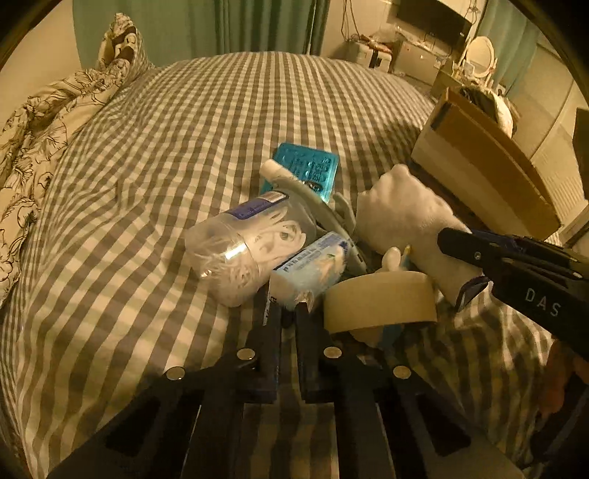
- distance from camera to pixel (462, 169) (cm): 17.8
- distance from camera to pixel (262, 102) (cm): 28.1
- distance from camera to pixel (194, 246) (cm): 13.3
- distance from camera to pixel (327, 209) (cm): 16.9
- distance from camera to pixel (386, 70) (cm): 115.7
- distance from camera to pixel (240, 189) (cm): 22.2
- pixel (241, 264) depth estimate (cm): 13.3
- spatial distance pixel (241, 264) to pixel (240, 189) (cm): 11.5
